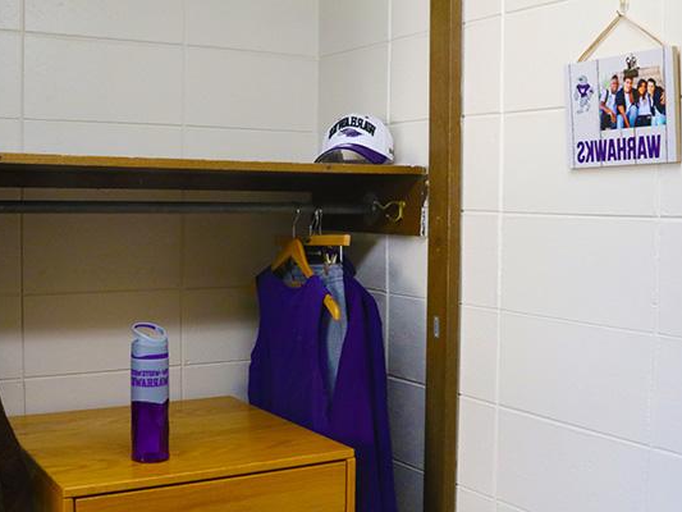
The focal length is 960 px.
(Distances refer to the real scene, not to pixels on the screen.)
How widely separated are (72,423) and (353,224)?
2.60 ft

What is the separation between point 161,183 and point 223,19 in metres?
0.43

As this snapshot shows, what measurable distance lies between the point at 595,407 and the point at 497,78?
2.11ft

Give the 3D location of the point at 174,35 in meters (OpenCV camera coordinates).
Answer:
(-0.39, -0.52, 2.26)

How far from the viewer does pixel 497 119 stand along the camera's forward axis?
1.85 meters

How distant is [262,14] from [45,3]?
528 millimetres

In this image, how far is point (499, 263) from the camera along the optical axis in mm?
1848

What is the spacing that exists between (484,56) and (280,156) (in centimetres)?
70

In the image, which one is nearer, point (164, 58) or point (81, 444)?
point (81, 444)

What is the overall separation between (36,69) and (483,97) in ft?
3.24

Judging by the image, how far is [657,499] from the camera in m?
1.55

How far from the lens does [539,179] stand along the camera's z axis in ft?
5.76

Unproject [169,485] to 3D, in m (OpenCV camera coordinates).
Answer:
(-0.30, 0.40, 1.67)

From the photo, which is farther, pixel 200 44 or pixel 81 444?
pixel 200 44

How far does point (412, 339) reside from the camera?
2.10m

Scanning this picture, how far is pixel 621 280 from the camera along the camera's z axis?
5.26ft

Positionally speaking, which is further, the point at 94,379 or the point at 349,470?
the point at 94,379

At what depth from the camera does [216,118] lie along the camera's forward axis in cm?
232

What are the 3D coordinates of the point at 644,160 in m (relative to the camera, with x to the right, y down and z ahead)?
(0.49, -0.15, 1.55)

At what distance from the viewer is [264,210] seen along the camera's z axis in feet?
7.05

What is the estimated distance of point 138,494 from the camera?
1.64 m
